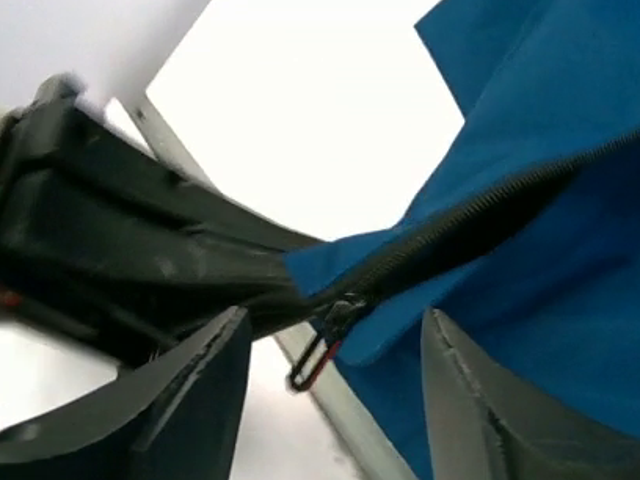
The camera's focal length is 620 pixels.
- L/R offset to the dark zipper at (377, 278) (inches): 0.4 right
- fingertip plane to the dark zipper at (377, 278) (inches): 1.5
